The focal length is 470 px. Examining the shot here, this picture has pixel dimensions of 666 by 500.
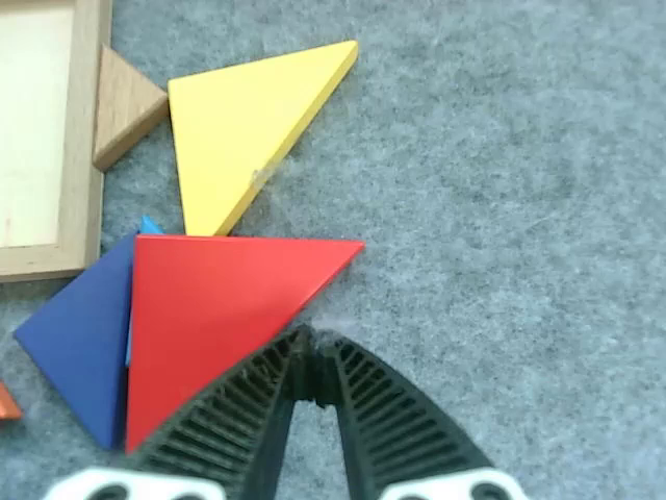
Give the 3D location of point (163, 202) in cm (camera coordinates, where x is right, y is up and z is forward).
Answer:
(-6.1, 1.6, 15.9)

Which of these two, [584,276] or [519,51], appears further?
[519,51]

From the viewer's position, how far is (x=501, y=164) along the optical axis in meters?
0.16

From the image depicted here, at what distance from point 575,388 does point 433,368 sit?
0.04 metres

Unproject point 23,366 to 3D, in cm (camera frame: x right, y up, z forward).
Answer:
(-9.9, -3.6, 14.5)

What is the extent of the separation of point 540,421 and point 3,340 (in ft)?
0.55

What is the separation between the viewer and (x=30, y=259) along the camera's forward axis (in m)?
0.14

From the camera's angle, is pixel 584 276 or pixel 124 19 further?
pixel 124 19

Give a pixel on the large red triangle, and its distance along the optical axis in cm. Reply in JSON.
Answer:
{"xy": [220, 302], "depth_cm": 13.2}

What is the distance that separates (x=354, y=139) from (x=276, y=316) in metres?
0.07

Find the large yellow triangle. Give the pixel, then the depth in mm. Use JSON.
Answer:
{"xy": [245, 125], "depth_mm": 157}

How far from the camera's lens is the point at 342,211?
158mm

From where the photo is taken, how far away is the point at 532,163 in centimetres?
16.1

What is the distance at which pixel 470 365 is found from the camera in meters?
0.14

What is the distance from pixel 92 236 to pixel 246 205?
0.05 meters

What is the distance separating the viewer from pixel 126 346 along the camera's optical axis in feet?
0.46

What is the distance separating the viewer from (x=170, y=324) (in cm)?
13.0

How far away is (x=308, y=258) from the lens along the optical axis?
13.6 cm

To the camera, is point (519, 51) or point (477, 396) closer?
point (477, 396)

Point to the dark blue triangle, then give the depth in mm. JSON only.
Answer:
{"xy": [78, 333], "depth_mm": 139}

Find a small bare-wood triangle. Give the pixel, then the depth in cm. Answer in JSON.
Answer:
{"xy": [123, 104], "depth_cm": 16.0}
